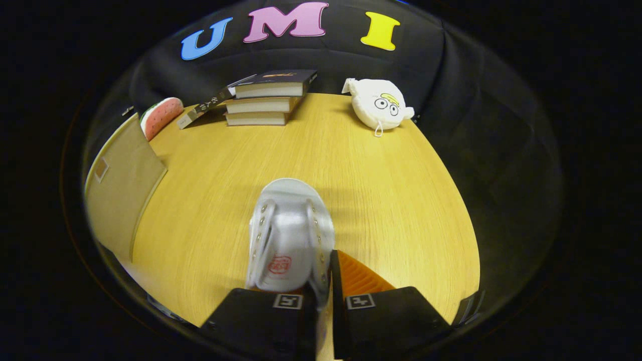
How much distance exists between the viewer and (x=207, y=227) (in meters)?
0.186

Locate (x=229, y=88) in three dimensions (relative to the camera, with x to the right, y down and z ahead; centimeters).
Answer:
(-22.4, -26.3, 26.8)

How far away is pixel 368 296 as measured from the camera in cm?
6.4

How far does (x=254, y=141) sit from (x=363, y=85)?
29.4 cm

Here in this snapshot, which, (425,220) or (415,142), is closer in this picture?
(425,220)

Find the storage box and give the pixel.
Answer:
(123, 186)

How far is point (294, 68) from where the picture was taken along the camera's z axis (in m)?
0.509

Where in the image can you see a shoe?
(288, 236)

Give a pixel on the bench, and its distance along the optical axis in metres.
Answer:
[380, 200], 0.241 metres

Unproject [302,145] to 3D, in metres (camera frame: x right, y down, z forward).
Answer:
(-0.046, -0.095, 0.315)

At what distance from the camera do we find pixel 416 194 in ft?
0.833

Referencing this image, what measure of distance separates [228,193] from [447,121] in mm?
874

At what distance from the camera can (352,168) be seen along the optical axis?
0.282 meters

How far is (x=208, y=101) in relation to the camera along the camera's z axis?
0.284 m

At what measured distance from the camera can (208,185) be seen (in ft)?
0.769

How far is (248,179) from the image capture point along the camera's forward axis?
250 millimetres

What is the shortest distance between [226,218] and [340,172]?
197 mm

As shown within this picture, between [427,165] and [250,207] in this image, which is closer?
[250,207]

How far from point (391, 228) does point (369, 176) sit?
10.8cm

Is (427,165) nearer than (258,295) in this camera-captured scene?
No
